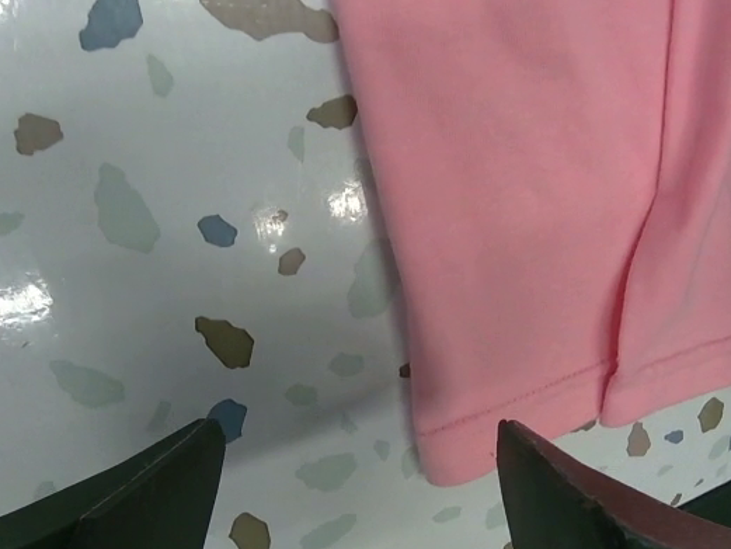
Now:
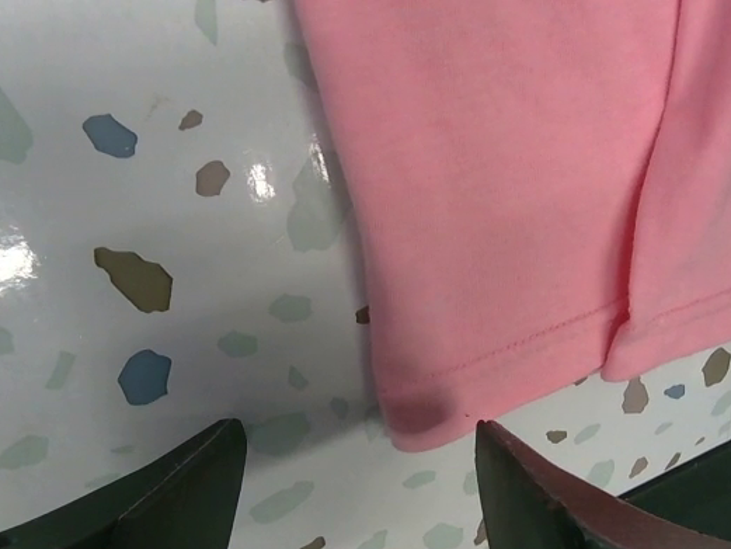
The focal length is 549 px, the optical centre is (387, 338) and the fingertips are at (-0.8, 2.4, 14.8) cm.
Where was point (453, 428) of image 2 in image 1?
[478, 466]
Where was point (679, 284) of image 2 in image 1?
[663, 338]
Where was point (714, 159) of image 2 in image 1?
[692, 234]
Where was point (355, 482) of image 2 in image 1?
[392, 515]
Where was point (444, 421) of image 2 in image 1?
[470, 459]
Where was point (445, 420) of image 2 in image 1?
[471, 458]
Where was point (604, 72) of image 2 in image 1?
[604, 169]
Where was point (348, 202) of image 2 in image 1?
[397, 279]
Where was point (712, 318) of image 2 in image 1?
[694, 368]
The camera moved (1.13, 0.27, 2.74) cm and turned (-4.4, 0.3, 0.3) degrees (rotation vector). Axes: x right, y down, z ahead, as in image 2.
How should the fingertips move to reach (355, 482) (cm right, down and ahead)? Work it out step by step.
Same point in image 1: (392, 515)
Lens distortion: small
Without the rotation = (392, 515) rotated by (4.4, -0.3, -0.3) degrees = (390, 469)
Disparity in x = 390 - 355 = 35 px
Pixels from centre = 390 - 387 = 3 px
Depth = (focal length * move right - pixels from centre * move ahead) / disparity = (549 * 1.13 - 3 * 2.74) / 35 = (620.37 - 8.22) / 35 = 612.15 / 35 = 17.5 cm
Right of the camera = (x - centre x) * depth / focal length = (355 - 387) * 17.5 / 549 = -1.0 cm
Down from the camera = (y - centre y) * depth / focal length = (482 - 338) * 17.5 / 549 = 4.6 cm
Offset = (right, down, depth) - fingertips = (-1.0, 4.6, 17.5) - (-0.8, 2.4, 14.8) = (-0.2, 2.2, 2.7) cm
Between the fingers? no
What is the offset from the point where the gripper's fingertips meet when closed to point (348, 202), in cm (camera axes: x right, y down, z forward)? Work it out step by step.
Same point in image 1: (397, 279)
Lens distortion: small
Without the rotation = (397, 279) rotated by (4.4, -0.3, -0.3) degrees = (394, 236)
Disparity in x = 394 - 348 = 46 px
Pixels from centre = 394 - 387 = 7 px
Depth = (focal length * move right - pixels from centre * move ahead) / disparity = (549 * 1.13 - 7 * 2.74) / 46 = (620.37 - 19.18) / 46 = 601.19 / 46 = 13.1 cm
Right of the camera = (x - centre x) * depth / focal length = (348 - 387) * 13.1 / 549 = -0.9 cm
Down from the camera = (y - centre y) * depth / focal length = (202 - 338) * 13.1 / 549 = -3.2 cm
Offset = (right, down, depth) - fingertips = (-0.9, -3.2, 13.1) - (-0.8, 2.4, 14.8) = (-0.1, -5.6, -1.7) cm
Between the fingers? no
